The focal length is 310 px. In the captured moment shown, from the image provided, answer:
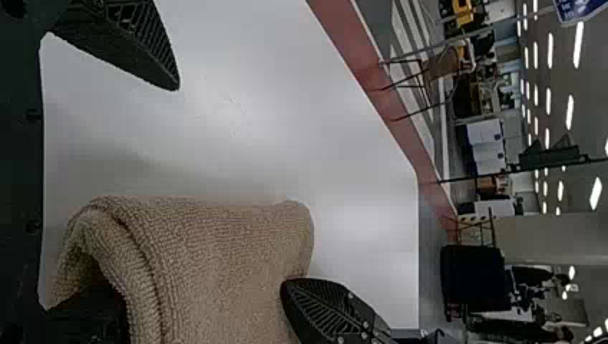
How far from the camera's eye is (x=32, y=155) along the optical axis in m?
0.084

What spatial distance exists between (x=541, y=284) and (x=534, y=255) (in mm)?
645

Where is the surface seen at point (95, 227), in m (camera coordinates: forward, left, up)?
(0.134, 0.091, -0.025)

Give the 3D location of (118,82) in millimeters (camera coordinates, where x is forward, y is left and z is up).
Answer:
(188, 113, 54)

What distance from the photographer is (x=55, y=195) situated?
0.154m

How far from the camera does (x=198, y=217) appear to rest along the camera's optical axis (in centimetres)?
16.9

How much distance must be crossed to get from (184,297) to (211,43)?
0.200 meters

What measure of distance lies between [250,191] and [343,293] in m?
0.118

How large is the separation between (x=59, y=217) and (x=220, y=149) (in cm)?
11.8

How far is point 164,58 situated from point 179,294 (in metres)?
0.118

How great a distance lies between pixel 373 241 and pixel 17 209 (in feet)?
1.509

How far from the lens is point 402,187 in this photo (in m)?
0.657

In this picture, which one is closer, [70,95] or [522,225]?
[70,95]

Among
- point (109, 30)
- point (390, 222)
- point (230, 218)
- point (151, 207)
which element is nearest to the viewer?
point (109, 30)

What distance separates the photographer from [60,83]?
163mm

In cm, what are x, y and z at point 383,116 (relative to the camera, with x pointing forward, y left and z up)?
(319.9, -81.7, 55.5)

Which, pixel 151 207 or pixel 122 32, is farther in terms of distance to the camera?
pixel 151 207

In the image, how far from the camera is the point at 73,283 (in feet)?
0.467

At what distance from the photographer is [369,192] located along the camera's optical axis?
0.502m

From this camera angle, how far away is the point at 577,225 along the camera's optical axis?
4.817 m

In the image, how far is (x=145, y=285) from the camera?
0.132 m

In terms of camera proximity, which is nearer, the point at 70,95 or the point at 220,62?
the point at 70,95

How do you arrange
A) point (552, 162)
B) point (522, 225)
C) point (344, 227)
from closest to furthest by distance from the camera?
point (344, 227), point (552, 162), point (522, 225)
